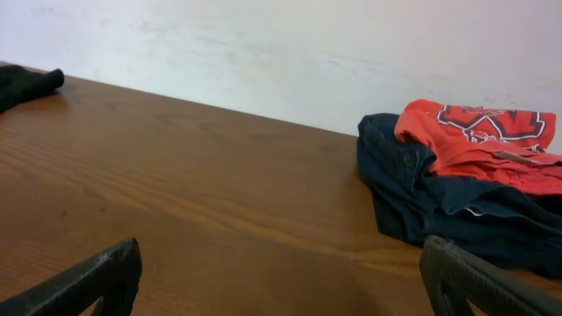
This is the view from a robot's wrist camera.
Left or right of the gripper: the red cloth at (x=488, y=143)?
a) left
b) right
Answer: b
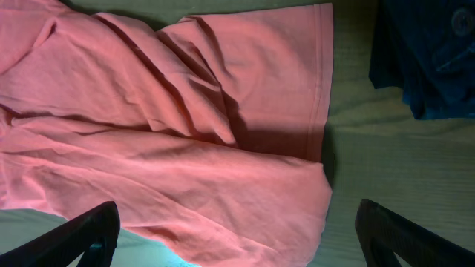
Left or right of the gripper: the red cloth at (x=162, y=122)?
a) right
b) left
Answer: b
